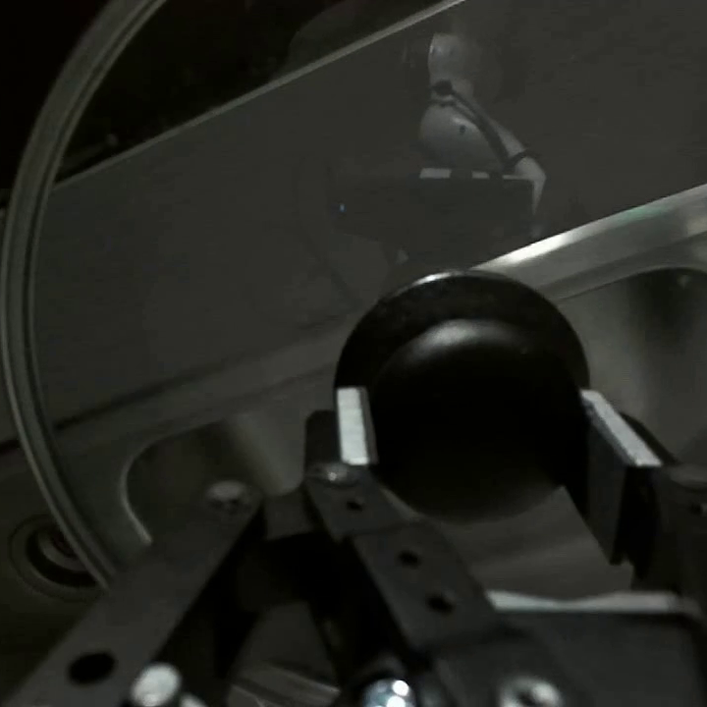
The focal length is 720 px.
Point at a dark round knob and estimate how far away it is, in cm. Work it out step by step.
Position in the image: (463, 354)
Edges: (419, 280), (525, 509)
Size in the image = sqrt((525 - 419)^2 + (509 - 280)^2) = 252 px
True size ≈ 5.6 cm
Depth = focal length * true size / size in the image = 720 * 5.6 / 252 = 16.0 cm
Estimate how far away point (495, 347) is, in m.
0.153
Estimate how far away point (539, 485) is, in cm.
15.8
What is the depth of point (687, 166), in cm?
33.2
